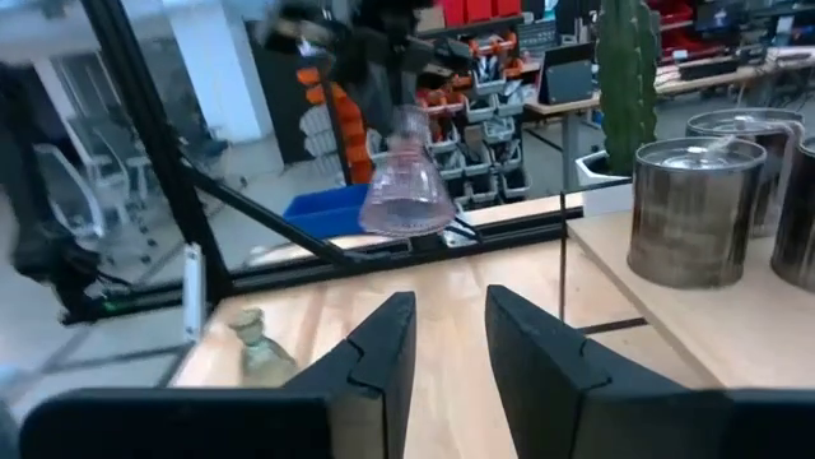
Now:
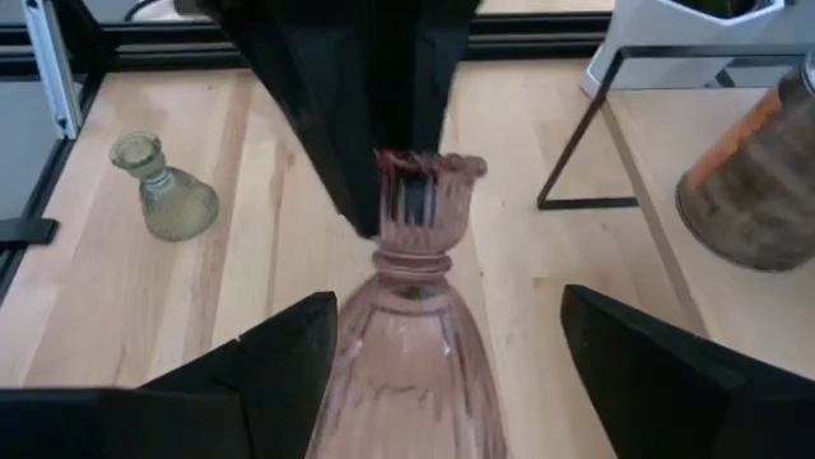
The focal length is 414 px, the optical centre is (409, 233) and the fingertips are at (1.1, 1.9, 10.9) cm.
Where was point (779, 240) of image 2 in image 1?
[691, 256]
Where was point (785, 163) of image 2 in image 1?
[654, 203]
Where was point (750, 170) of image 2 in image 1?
[644, 216]
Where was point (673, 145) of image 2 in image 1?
[620, 239]
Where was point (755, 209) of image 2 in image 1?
[663, 240]
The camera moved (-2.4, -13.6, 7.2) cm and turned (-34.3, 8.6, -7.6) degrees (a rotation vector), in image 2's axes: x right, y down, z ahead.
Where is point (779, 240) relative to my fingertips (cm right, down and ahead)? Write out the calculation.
Match in image 1: (691, 256)
Lens distortion: small
With the camera's turn undone = (691, 256) rotated by (34.3, -8.6, 7.6) degrees = (647, 32)
Shift in y = 32 − 240 = -208 px
Pixels from centre = 32 − 233 = -201 px
Depth = (focal length × move down − pixels from centre × move ahead) ÷ shift = (414 × (-13.6) − (-201) × 7.2) ÷ (-208) = (-5630.4 − (-1447.2)) ÷ (-208) = -4183.2 ÷ (-208) = 20.1 cm
Right of the camera ≈ 18.3 cm
Down from the camera ≈ 0.4 cm
Offset = (right, down, depth) − fingertips = (18.3, 0.4, 20.1) − (1.1, 1.9, 10.9) = (17.2, -1.5, 9.2) cm
Between the fingers? no
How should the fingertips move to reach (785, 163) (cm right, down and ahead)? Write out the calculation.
Match in image 1: (654, 203)
Lens distortion: small
With the camera's turn undone = (654, 203) rotated by (34.3, -8.6, 7.6) degrees = (639, -40)
Shift in y = -40 − 163 = -203 px
Pixels from centre = -40 − 233 = -273 px
Depth = (focal length × move down − pixels from centre × move ahead) ÷ shift = (414 × (-13.6) − (-273) × 7.2) ÷ (-203) = (-5630.4 − (-1965.6)) ÷ (-203) = -3664.8 ÷ (-203) = 18.1 cm
Right of the camera ≈ 16.7 cm
Down from the camera ≈ -3.1 cm
Offset = (right, down, depth) − fingertips = (16.7, -3.1, 18.1) − (1.1, 1.9, 10.9) = (15.6, -5.0, 7.2) cm
Between the fingers? no
